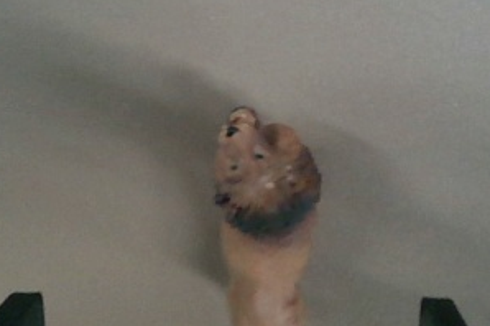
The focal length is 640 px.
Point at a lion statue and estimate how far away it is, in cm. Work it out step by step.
Position in the image: (267, 251)
Edge pixels: (221, 237), (313, 237)
Span in the image = 313 − 221 = 92 px
Actual span ≈ 2.9 cm
Distance = focal length × actual span ÷ span in the image = 640 × 2.9 ÷ 92 = 20.2 cm
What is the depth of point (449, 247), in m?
0.25
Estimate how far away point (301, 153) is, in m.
0.18
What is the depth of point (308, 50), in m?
0.24
